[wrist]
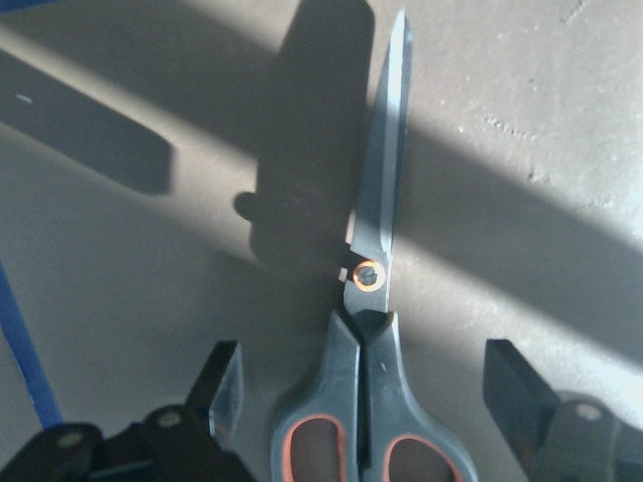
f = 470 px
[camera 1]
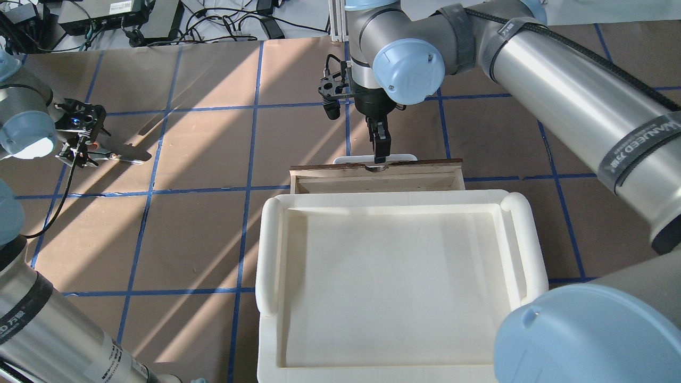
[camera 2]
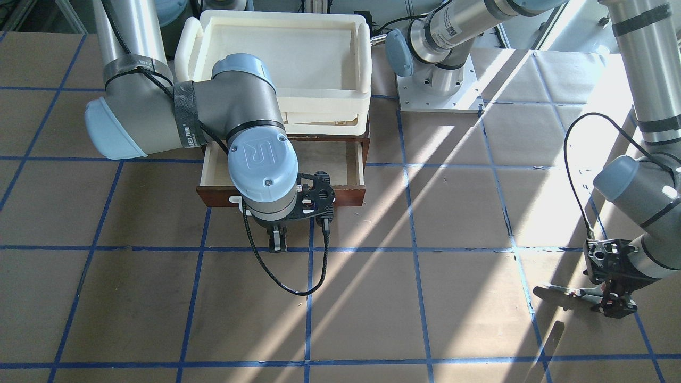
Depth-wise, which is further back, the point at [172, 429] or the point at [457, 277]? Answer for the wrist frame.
The point at [457, 277]
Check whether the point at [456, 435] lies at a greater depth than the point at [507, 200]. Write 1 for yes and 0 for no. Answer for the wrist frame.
1
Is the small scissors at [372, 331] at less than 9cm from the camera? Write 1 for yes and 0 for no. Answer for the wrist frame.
0
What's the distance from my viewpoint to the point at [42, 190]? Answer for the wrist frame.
About 16.1cm
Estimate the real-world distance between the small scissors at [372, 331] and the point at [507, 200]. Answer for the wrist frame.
About 6.3cm
